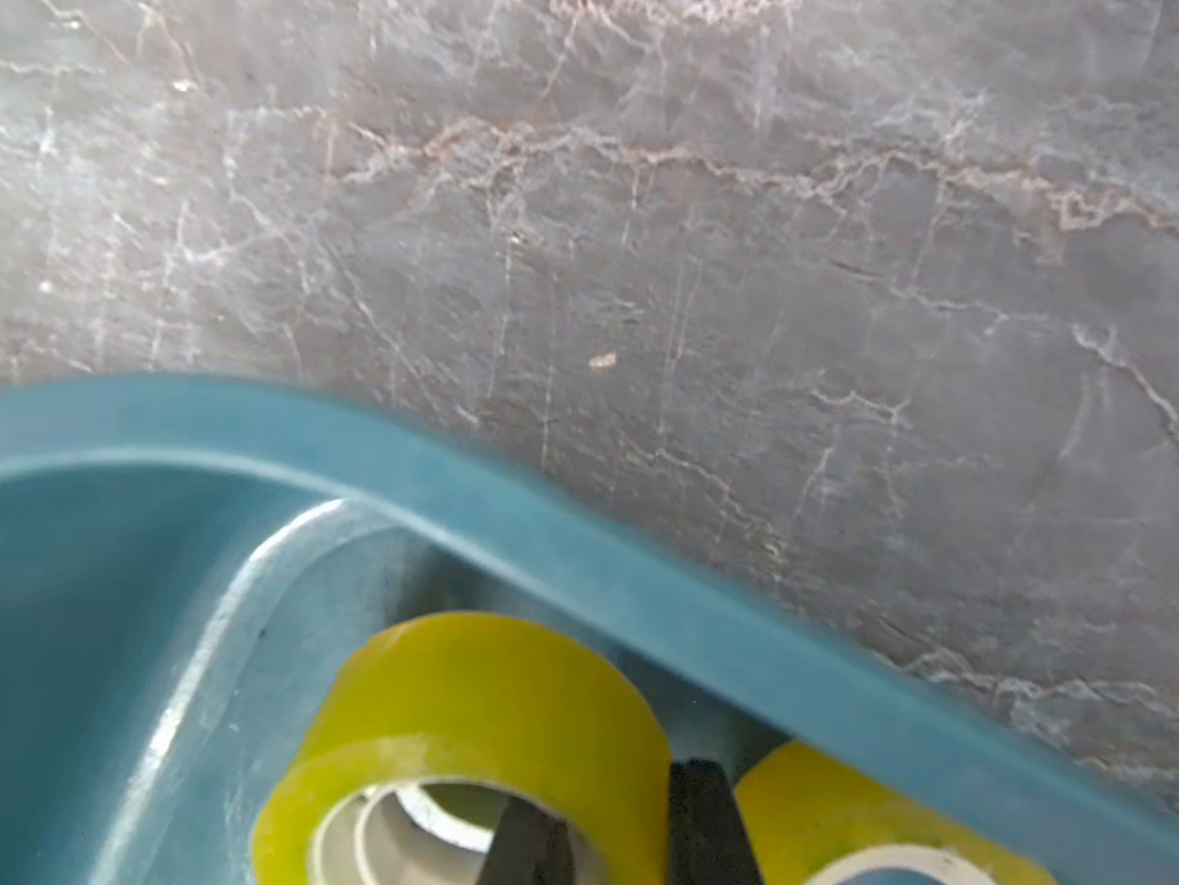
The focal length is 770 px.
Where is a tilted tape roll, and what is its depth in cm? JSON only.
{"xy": [481, 687], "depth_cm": 8.5}
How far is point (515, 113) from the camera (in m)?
0.115
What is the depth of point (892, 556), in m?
0.118
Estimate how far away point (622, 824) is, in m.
0.081
